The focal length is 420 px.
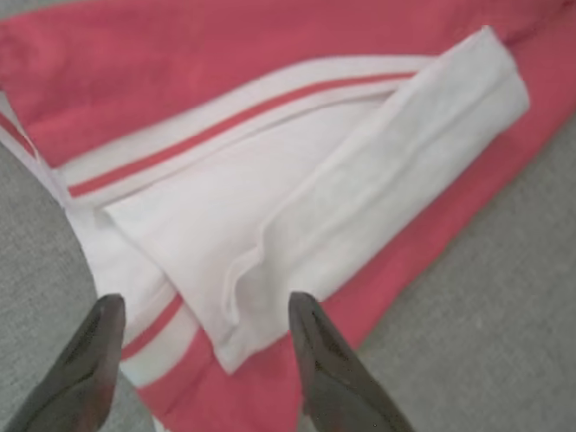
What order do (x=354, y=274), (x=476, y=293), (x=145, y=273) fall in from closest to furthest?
(x=145, y=273) → (x=354, y=274) → (x=476, y=293)

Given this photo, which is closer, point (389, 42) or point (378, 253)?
point (378, 253)

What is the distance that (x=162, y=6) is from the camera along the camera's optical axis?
5.69 inches

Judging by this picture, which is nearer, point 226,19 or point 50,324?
point 50,324

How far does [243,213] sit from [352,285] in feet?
0.140

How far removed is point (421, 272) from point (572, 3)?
15.3 cm

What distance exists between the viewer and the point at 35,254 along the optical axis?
5.10 inches

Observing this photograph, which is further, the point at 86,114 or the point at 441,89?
the point at 441,89

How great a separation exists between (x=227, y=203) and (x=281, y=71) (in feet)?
0.177

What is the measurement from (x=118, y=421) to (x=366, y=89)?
13.5cm

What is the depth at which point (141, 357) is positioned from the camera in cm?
10.8

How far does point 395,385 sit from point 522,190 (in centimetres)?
9.7

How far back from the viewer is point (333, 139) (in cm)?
14.5

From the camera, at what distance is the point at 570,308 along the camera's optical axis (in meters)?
0.175

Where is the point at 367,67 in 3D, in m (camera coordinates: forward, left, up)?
(0.159, -0.026, 0.050)

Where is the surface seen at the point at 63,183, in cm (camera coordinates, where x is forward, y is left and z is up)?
(12.1, 6.8, 1.1)

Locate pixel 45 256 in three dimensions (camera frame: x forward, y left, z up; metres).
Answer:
(0.130, 0.081, -0.013)

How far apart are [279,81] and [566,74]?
0.421ft

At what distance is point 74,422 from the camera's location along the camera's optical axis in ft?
0.205

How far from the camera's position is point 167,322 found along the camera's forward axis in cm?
11.3

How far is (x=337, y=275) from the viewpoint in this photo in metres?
0.130

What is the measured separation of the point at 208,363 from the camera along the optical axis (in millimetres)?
117

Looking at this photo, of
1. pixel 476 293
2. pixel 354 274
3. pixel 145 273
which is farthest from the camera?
pixel 476 293
